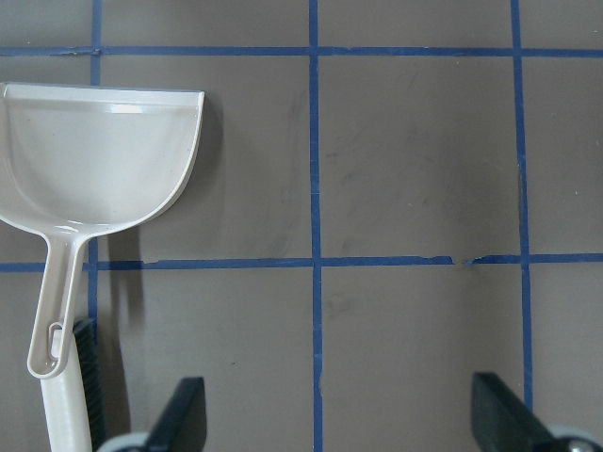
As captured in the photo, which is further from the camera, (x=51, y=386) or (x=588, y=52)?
(x=588, y=52)

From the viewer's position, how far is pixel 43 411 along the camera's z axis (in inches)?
18.43

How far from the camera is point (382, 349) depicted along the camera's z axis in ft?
1.59

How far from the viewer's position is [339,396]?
18.96 inches

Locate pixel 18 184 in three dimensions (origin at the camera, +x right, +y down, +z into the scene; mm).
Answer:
(-317, -43, 475)

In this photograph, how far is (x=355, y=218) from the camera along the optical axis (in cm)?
48.9

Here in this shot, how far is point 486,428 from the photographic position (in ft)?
0.44

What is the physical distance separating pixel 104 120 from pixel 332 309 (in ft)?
1.08

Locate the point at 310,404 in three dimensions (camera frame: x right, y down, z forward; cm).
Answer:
(0.4, 20.0, 48.0)

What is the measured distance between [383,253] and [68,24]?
0.44 metres

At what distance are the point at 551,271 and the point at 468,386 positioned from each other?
161 mm

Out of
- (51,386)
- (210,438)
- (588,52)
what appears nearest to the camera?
(51,386)

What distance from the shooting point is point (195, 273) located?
0.48 metres

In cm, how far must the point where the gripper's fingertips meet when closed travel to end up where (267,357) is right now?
33.7

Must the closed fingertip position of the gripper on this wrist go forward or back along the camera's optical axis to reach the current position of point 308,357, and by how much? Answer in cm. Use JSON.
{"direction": "forward", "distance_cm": 32.2}

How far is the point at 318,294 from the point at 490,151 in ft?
0.84

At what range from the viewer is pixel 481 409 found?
137mm

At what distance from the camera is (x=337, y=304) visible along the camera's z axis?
0.48 m

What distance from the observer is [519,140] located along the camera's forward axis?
500 millimetres

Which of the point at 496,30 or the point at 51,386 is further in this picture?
the point at 496,30

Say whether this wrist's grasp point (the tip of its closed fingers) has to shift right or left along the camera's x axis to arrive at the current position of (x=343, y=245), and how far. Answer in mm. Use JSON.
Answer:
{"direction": "right", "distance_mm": 30}

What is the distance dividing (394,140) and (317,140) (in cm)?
8.7

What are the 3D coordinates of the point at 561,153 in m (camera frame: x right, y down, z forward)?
(0.293, -0.080, 0.502)

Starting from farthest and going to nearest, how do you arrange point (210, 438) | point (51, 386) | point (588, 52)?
point (588, 52)
point (210, 438)
point (51, 386)

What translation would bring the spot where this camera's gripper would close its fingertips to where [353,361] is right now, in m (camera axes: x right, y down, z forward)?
(0.041, 0.093, 0.324)

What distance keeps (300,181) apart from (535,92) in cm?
29.2
